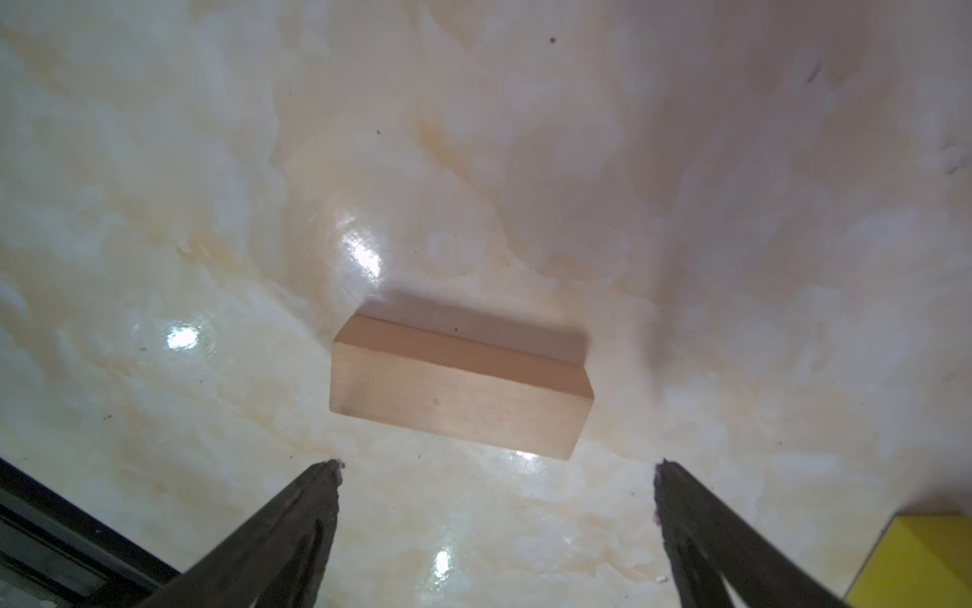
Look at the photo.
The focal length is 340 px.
(1) The tan block: how long? Give it in centimetres.
Solution: 7.3 centimeters
(2) the depth at the tan block? Give it in centimetres.
Solution: 9.5 centimeters
